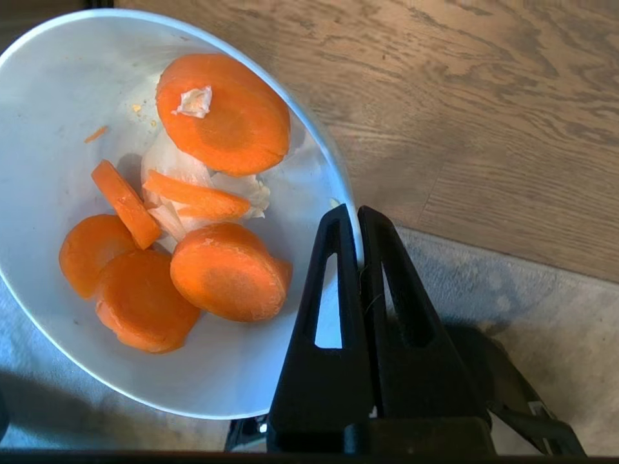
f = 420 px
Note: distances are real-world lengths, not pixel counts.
(1) Could you work out the distance between the point at (17, 181) and the point at (518, 202)? A rough figure will do. Write numbers in words.
Solution: Sixty-three centimetres.
(2) Given the point at (518, 202) and the point at (164, 260), return the one closer to the camera.
Solution: The point at (164, 260).
(3) how far away is the point at (235, 308) from the point at (160, 193)
A rough figure will do. Write numbers in words.
Solution: Five centimetres.
(4) Let me know the depth of the point at (160, 193). A rough figure will do. Write numbers in words.
Solution: Fifteen centimetres.
(5) Between the point at (164, 260) and the point at (31, 144), how far is it? A rough figure will do. Write numbers in words.
Solution: Six centimetres.
(6) 20 centimetres: is the point at (31, 144) farther than that from the camera? Reply YES or NO.
Solution: NO.
(7) 7 centimetres — is the point at (21, 278) closer than that to the camera? Reply YES or NO.
Solution: NO.
(8) Quick one: depth of the point at (235, 308)? A rough figure will do. Write numbers in words.
Solution: Fourteen centimetres.
